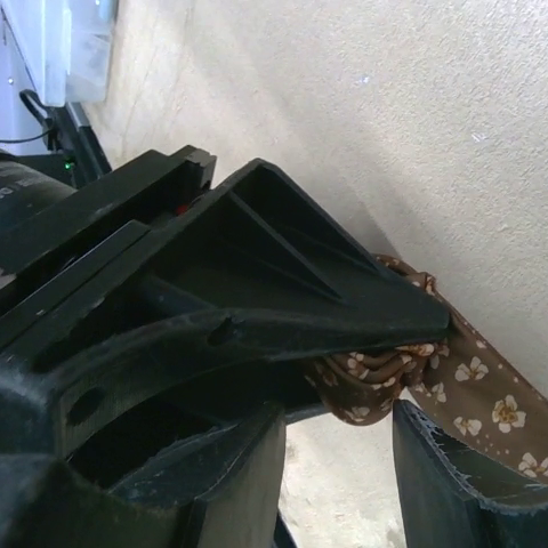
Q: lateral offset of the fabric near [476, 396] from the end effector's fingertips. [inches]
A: right 1.8 inches
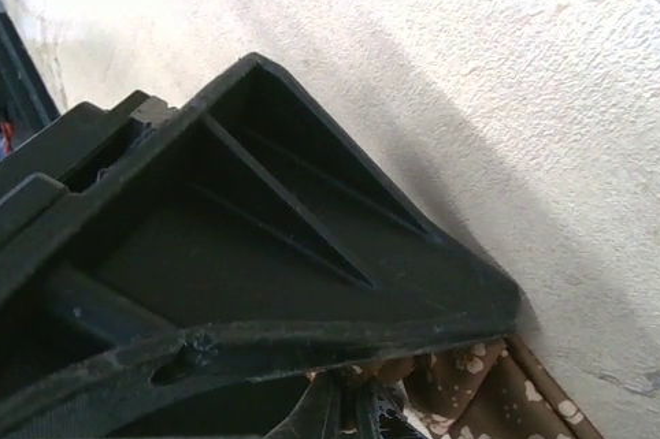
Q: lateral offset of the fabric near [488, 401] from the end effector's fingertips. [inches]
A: right 1.3 inches
